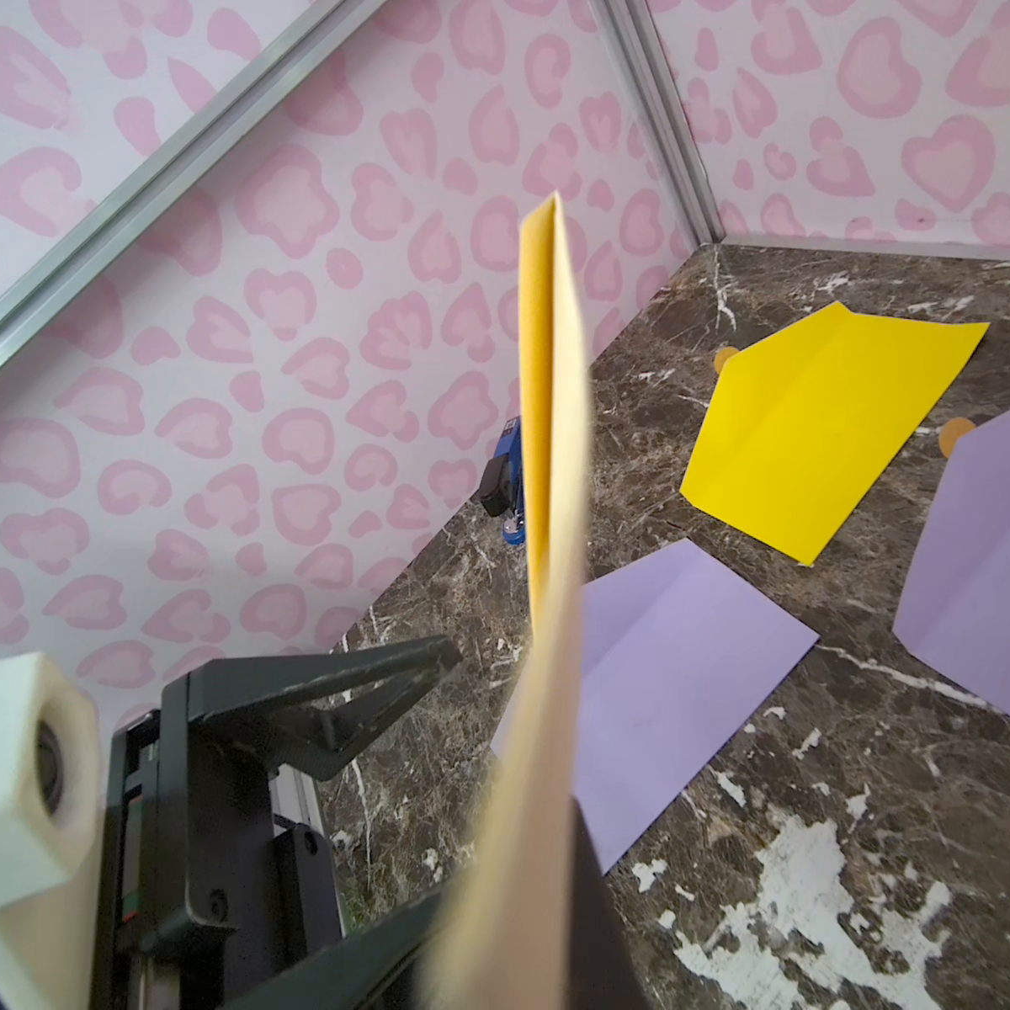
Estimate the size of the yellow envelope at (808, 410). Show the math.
Actual span ≈ 21.1 cm
Edge pixels: (724, 521), (881, 316)
Span in the image = √((881 − 724)² + (521 − 316)²) = 258 px
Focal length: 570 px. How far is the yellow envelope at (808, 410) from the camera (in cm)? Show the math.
Distance from the camera = focal length × actual span ÷ span in the image = 570 × 21.1 ÷ 258 = 46.6 cm
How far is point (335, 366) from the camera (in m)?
0.59
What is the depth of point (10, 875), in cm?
8.4
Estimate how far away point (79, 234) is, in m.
0.43
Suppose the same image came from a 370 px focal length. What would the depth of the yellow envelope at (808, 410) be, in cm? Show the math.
Distance from the camera = focal length × actual span ÷ span in the image = 370 × 21.1 ÷ 258 = 30.3 cm
